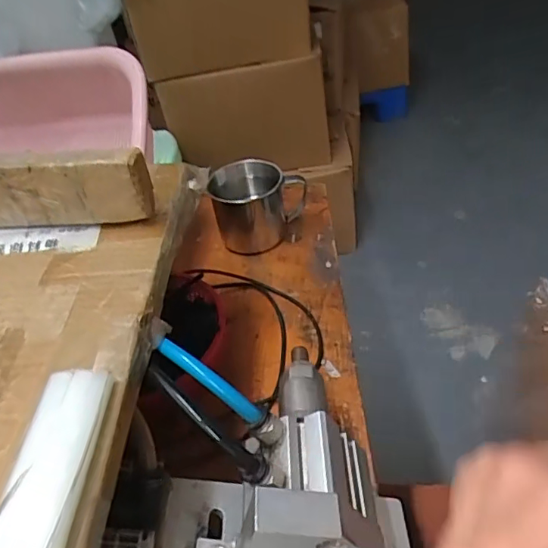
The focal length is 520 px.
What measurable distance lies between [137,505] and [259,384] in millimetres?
157

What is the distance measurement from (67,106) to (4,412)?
0.408 metres

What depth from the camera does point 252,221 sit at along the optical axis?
1.767 ft

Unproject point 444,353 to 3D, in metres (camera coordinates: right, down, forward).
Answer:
(0.449, 0.208, 1.382)

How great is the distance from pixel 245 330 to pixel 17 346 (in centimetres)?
22.1

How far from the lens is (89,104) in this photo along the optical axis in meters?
0.541

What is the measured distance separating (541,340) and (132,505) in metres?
0.688

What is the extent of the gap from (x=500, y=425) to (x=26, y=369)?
703mm

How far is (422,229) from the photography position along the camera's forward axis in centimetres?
170.8

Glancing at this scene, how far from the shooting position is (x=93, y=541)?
19.0cm

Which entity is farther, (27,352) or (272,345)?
(272,345)

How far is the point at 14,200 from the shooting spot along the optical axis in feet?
1.046

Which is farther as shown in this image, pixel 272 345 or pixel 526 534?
pixel 272 345

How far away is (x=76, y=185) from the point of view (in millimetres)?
309

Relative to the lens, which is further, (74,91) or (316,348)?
(74,91)

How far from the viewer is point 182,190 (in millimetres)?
361

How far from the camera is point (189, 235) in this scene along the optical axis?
0.554 metres

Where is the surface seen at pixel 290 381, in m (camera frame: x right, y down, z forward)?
(0.010, 0.065, 0.316)

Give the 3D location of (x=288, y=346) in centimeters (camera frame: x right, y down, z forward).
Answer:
(1.2, 5.9, 43.1)

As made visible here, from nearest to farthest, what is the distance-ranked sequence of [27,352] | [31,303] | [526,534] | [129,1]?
[526,534], [27,352], [31,303], [129,1]

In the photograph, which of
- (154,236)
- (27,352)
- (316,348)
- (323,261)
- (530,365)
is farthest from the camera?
(530,365)

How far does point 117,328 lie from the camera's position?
25.6cm

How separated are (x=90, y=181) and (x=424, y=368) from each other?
1.257 meters
